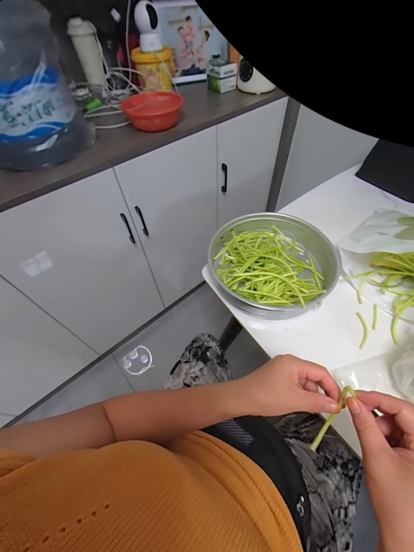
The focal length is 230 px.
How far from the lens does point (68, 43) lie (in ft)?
2.598

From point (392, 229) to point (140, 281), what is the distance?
891 millimetres

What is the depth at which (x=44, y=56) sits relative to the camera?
0.480 m

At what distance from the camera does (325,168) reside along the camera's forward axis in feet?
3.857

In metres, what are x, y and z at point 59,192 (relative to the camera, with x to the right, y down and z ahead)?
(-0.365, -0.206, 0.574)

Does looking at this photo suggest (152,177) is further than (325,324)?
Yes

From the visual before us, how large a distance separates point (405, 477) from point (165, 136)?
0.823m

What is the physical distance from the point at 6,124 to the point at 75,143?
14.5 cm

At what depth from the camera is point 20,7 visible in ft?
1.413

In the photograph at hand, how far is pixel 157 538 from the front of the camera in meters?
0.171

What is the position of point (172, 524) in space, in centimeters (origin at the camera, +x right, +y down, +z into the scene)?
(-2.8, 19.7, 18.4)

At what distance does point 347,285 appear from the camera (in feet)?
1.623

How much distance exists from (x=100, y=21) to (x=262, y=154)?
74.4 cm

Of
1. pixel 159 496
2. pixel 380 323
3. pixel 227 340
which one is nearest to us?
pixel 159 496

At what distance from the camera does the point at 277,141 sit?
1018mm

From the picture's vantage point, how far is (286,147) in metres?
1.073

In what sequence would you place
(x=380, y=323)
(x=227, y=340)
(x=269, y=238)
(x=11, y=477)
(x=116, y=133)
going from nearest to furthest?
1. (x=11, y=477)
2. (x=380, y=323)
3. (x=269, y=238)
4. (x=116, y=133)
5. (x=227, y=340)

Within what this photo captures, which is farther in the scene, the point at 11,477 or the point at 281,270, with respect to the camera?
the point at 281,270

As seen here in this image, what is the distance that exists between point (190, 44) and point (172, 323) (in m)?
1.250

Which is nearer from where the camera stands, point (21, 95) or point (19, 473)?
point (19, 473)

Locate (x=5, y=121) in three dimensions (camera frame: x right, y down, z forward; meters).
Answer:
(-0.436, -0.334, 0.502)

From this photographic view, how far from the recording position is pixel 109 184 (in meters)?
0.637

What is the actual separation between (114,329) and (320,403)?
3.383ft
